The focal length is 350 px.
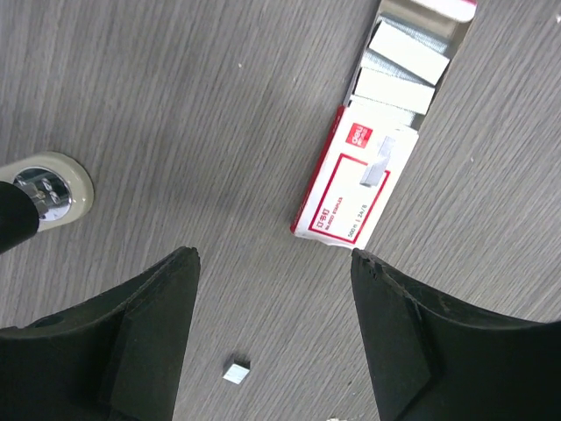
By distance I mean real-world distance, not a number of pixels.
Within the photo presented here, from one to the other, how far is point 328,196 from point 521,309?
15.2 cm

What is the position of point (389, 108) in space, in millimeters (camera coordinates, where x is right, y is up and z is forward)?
(50, 48, 158)

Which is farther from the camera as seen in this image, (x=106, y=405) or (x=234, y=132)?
(x=234, y=132)

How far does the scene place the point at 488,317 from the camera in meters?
0.073

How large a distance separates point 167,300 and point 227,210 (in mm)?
83

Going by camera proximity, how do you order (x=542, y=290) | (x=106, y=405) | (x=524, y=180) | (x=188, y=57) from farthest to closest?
(x=542, y=290), (x=524, y=180), (x=188, y=57), (x=106, y=405)

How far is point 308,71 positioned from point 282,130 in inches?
1.16

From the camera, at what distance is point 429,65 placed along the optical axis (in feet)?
0.500

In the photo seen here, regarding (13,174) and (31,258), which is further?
(31,258)

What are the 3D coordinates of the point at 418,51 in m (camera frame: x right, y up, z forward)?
(0.060, 0.071, 0.150)

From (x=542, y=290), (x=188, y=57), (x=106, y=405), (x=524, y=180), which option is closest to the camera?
(x=106, y=405)

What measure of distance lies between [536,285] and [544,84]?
11.8cm

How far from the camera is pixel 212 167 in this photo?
17.5cm

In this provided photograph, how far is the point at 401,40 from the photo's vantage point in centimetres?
14.8

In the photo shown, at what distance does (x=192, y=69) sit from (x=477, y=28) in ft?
0.432

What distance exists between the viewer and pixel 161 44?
154 millimetres

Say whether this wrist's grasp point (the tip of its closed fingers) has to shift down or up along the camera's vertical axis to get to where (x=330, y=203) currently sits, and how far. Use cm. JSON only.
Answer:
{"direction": "up", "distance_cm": 2.3}

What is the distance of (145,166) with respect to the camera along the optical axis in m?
0.174

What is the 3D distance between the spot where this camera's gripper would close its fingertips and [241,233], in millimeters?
44

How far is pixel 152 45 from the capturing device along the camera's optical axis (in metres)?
0.154

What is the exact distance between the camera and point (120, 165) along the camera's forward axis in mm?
174

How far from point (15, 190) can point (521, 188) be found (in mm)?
241

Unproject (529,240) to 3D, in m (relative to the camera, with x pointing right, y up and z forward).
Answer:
(0.143, -0.016, 0.196)

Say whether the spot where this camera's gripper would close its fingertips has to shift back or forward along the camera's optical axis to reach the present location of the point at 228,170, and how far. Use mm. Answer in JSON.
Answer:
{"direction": "forward", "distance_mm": 27}

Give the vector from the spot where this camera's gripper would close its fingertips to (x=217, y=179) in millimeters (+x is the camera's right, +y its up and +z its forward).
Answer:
(-29, 35, 28)

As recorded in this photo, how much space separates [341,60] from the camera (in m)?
0.159

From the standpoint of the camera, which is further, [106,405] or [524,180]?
[524,180]
